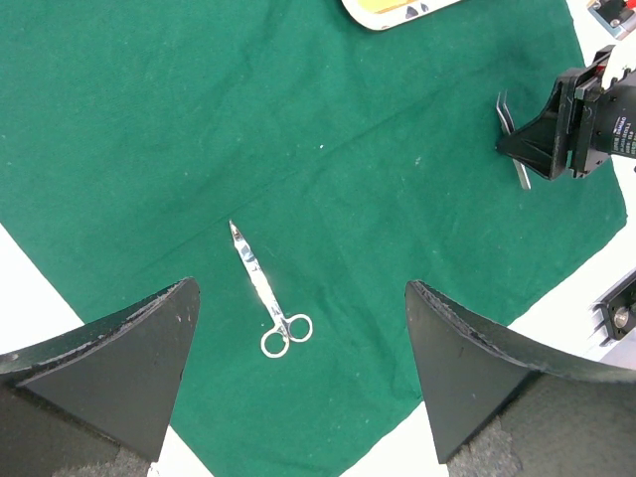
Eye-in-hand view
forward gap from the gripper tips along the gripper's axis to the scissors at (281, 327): 8.9 centimetres
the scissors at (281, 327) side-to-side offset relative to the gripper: 2.8 centimetres left
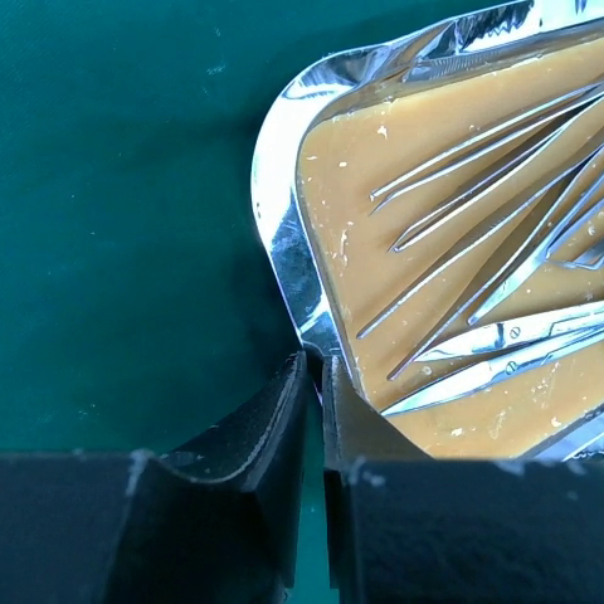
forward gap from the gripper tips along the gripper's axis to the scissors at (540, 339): 3.8 centimetres
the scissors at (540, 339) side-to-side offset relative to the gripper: 8.9 centimetres right
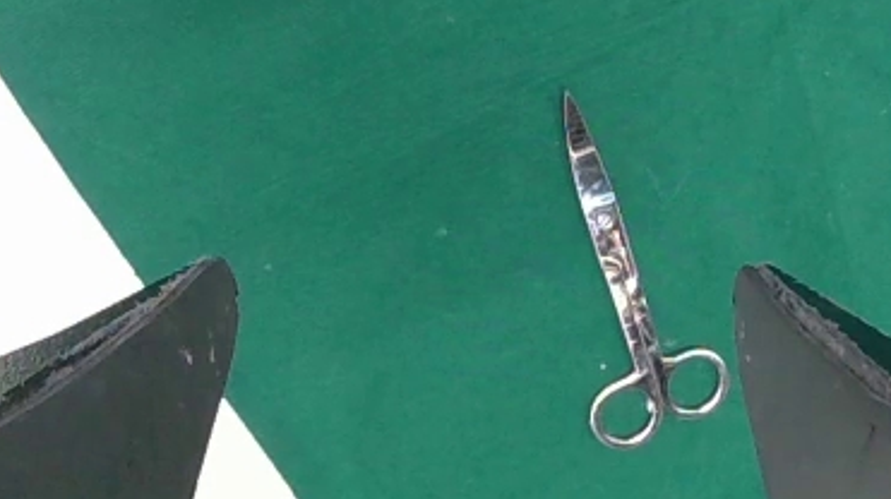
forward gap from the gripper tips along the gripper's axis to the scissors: 7.8 centimetres
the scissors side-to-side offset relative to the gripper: 5.2 centimetres right
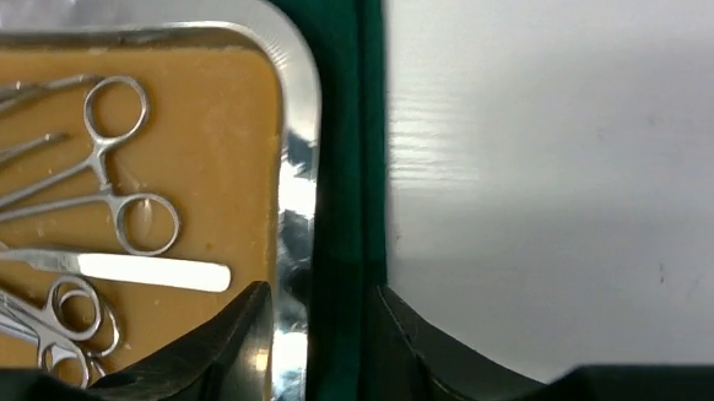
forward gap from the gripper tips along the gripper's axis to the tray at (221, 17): 6.7 centimetres
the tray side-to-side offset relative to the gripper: 2.8 centimetres left
